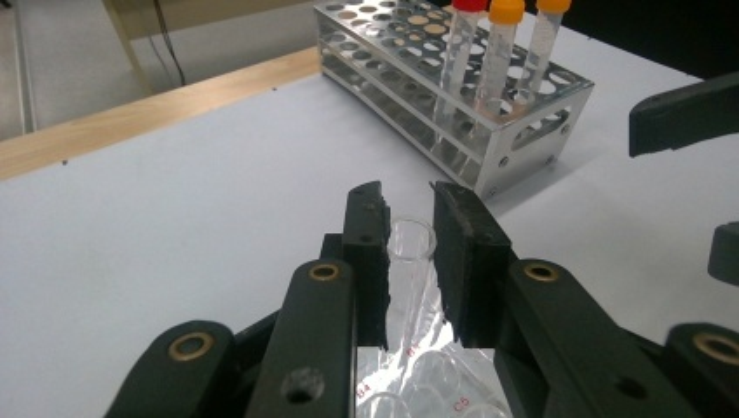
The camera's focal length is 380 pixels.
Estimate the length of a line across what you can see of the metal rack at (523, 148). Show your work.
Physical span ≈ 25.6 cm
Opposite edges: (319, 34), (560, 150)
Span in pixels = √((560 − 319)² + (150 − 34)²) = 267 px
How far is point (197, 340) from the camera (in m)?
0.061
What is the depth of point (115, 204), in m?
0.288
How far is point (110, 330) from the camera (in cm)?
22.1
